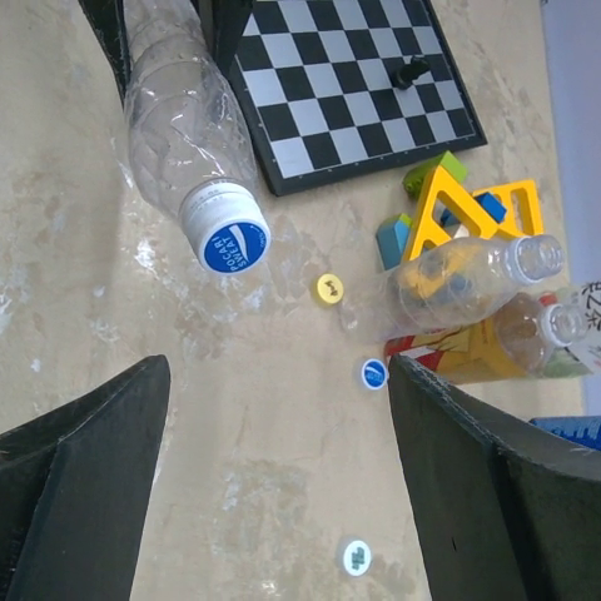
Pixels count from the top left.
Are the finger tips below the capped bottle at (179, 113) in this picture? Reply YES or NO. YES
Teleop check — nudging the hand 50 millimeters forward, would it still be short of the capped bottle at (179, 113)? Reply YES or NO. YES
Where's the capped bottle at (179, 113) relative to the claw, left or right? left
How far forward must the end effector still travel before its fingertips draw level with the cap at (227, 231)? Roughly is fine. 6 centimeters
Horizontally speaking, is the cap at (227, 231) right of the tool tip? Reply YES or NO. NO
